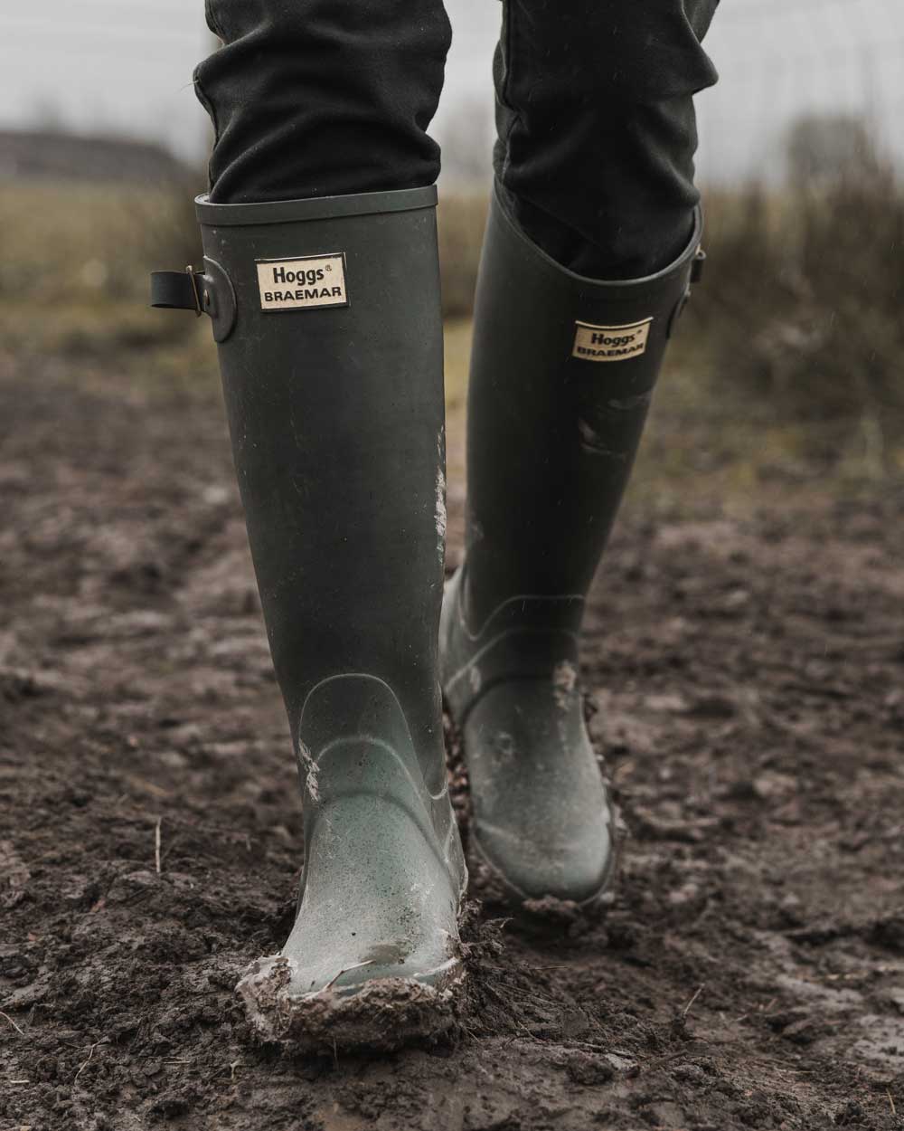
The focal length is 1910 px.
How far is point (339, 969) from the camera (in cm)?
95.2
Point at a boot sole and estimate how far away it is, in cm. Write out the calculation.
Pixel: (352, 1009)
Edges: (245, 1012), (460, 1009)
Size in pixels = √((460 - 245)² + (1012 - 1009)²) = 215 px
Actual size ≈ 10.6 cm
Distance from the camera = focal length · actual size / size in pixels = 1910 · 10.6 / 215 = 94.2 cm
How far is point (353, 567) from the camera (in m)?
1.01
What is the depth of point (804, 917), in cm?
126.7
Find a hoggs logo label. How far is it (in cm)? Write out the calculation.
Pixel: (303, 281)
Edges: (258, 284), (344, 280)
Size in pixels = √((344 - 258)² + (284 - 280)²) = 86 px
Actual size ≈ 4.5 cm
Distance from the camera = focal length · actual size / size in pixels = 1910 · 4.5 / 86 = 99.9 cm
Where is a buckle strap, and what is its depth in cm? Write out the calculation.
Pixel: (198, 294)
Edges: (150, 275), (236, 310)
Size in pixels = √((236 - 150)² + (310 - 275)²) = 93 px
Actual size ≈ 5.0 cm
Distance from the camera = focal length · actual size / size in pixels = 1910 · 5.0 / 93 = 102.7 cm
